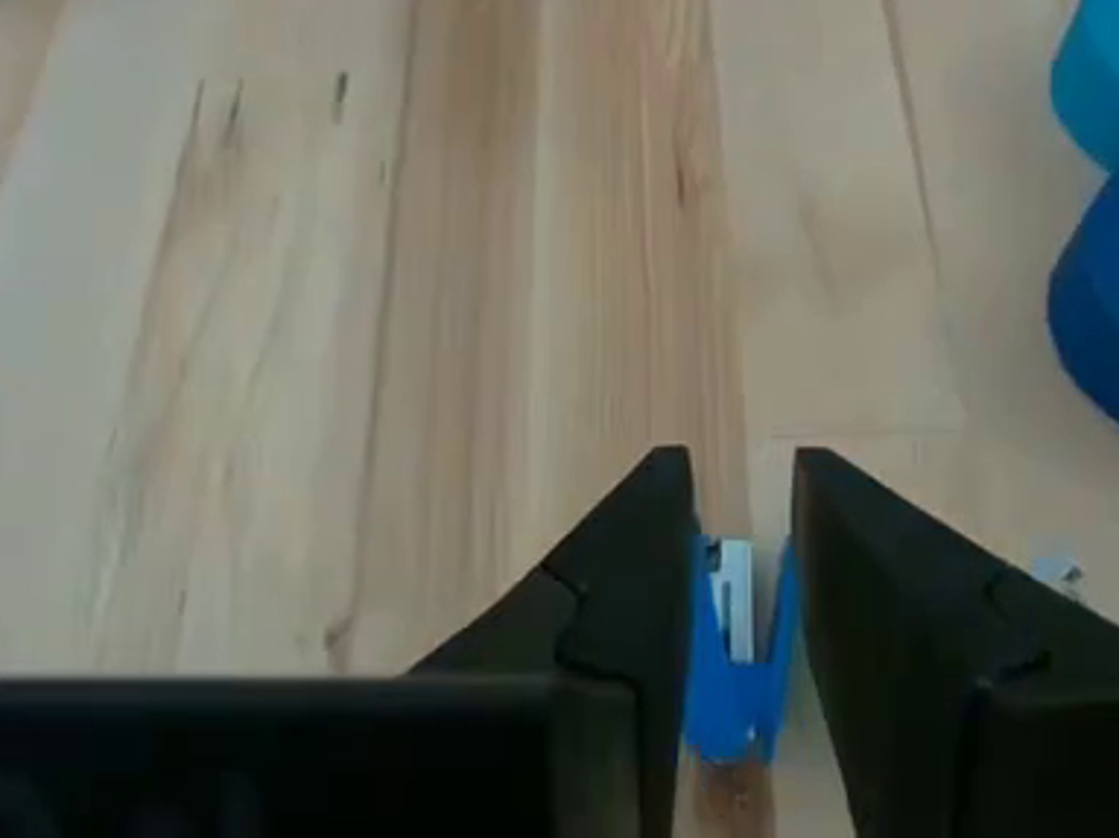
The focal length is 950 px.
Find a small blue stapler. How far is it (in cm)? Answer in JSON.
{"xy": [731, 661], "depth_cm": 15.4}
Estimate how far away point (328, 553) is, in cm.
18.2
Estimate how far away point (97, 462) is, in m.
0.193
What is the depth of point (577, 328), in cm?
20.3
